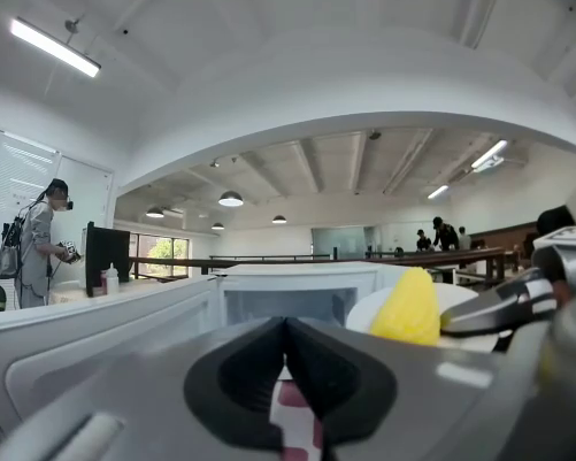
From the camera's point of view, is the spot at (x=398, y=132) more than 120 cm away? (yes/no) yes
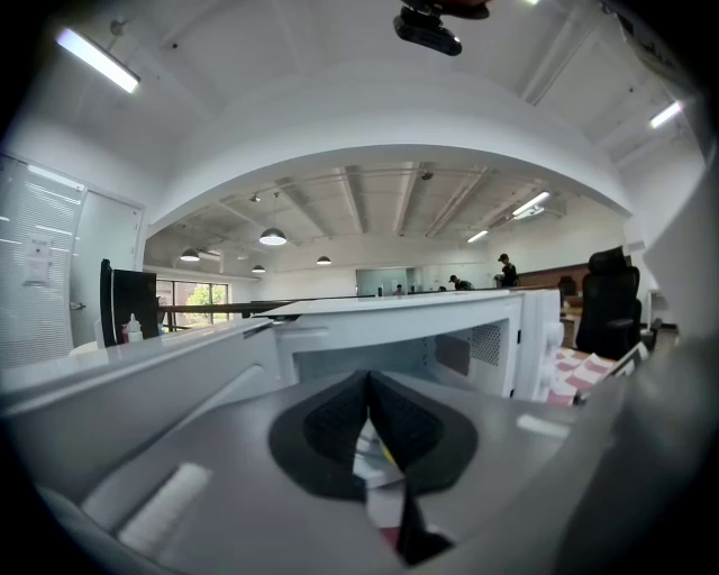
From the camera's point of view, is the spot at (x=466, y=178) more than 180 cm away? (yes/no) yes
